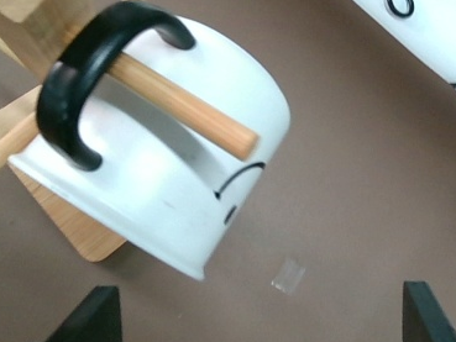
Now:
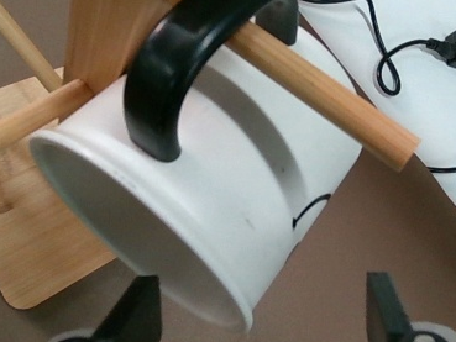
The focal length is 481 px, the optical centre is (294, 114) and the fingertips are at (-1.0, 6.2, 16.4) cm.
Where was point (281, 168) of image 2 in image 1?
[191, 157]
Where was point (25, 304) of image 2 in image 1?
[97, 257]
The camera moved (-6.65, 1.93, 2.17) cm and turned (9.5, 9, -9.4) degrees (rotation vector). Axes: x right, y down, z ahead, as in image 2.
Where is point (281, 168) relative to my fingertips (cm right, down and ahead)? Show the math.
In image 1: (191, 157)
Lens distortion: small
Without the rotation = (191, 157) rotated by (-9.5, -9, 9.4) degrees = (92, 218)
Parallax in x = 92 - 281 = -189 px
Pixels from centre = 92 - 294 = -202 px
Depth = (focal length * move right - pixels from centre * move ahead) / parallax = (481 * (-6.65) - (-202) * 2.17) / (-189) = (-3198.65 - (-438.34)) / (-189) = -2760.31 / (-189) = 14.6 cm
Right of the camera = (x - centre x) * depth / focal length = (281 - 294) * 14.6 / 481 = -0.4 cm
Down from the camera = (y - centre y) * depth / focal length = (168 - 114) * 14.6 / 481 = 1.6 cm
Offset = (right, down, depth) - fingertips = (-0.4, 1.6, 14.6) - (-1.0, 6.2, 16.4) = (0.6, -4.6, -1.8) cm
Is that point where the fingertips would close? no
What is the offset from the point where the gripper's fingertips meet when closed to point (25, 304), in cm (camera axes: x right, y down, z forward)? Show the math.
In image 1: (97, 257)
Lens distortion: small
Without the rotation = (97, 257) rotated by (-9.5, -9, 9.4) degrees = (-47, 319)
Parallax in x = -47 - 25 = -72 px
Pixels from centre = -47 - 294 = -341 px
Depth = (focal length * move right - pixels from centre * move ahead) / parallax = (481 * (-6.65) - (-341) * 2.17) / (-72) = (-3198.65 - (-739.97)) / (-72) = -2458.68 / (-72) = 34.1 cm
Right of the camera ≈ -19.3 cm
Down from the camera ≈ 13.7 cm
Offset = (right, down, depth) - fingertips = (-19.3, 13.7, 34.1) - (-1.0, 6.2, 16.4) = (-18.3, 7.5, 17.7) cm
Is that point where the fingertips would close? no
